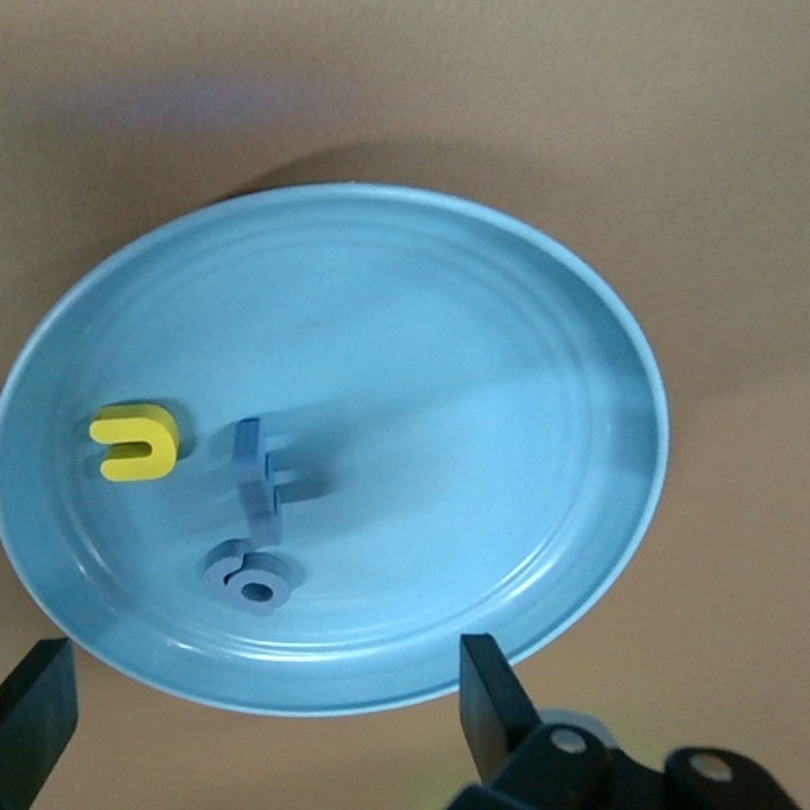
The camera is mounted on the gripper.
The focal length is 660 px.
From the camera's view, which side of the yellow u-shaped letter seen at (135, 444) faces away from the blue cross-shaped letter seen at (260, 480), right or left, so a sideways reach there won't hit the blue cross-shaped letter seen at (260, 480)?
Left
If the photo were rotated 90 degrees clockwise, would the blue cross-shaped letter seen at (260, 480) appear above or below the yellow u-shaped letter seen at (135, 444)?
Below
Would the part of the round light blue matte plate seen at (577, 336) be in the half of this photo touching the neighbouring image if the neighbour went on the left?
No
